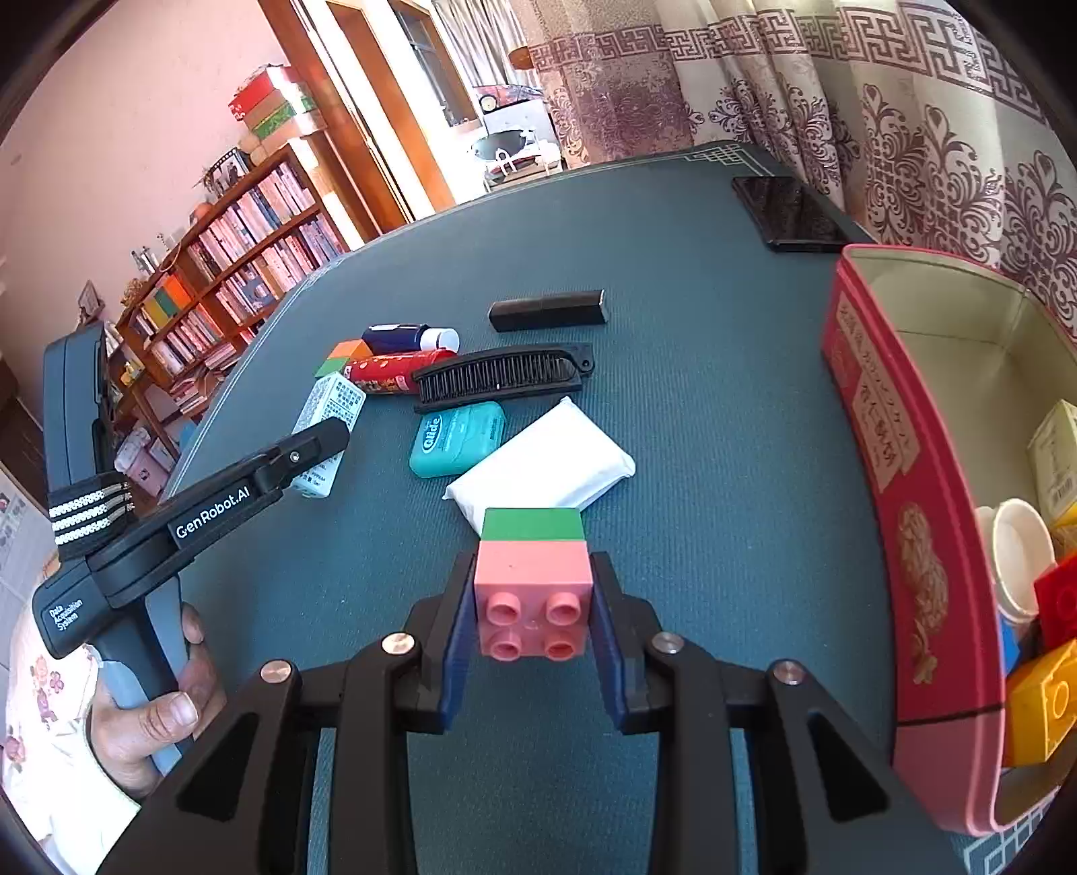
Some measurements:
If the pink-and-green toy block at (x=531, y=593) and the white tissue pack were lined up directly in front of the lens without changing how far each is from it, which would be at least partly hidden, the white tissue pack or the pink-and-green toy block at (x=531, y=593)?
the white tissue pack

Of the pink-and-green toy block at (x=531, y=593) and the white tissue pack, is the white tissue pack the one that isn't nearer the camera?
yes

